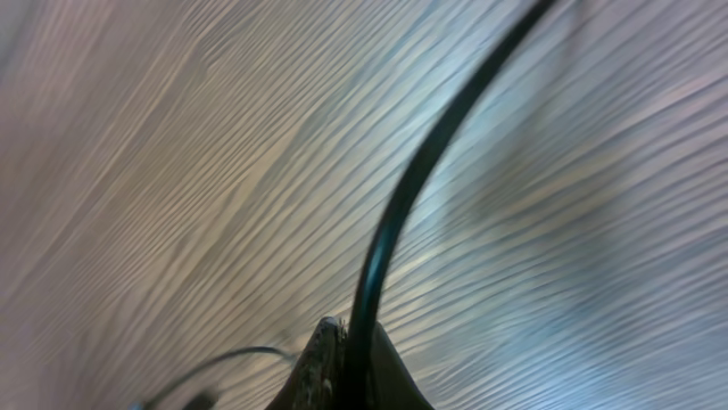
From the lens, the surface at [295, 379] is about 6.5 cm away.
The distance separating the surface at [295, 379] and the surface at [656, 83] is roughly 22.2 cm.
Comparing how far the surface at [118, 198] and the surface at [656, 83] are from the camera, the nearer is the surface at [656, 83].
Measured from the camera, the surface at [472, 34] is 21.1 cm away.
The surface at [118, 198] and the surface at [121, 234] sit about 3.3 cm from each other.
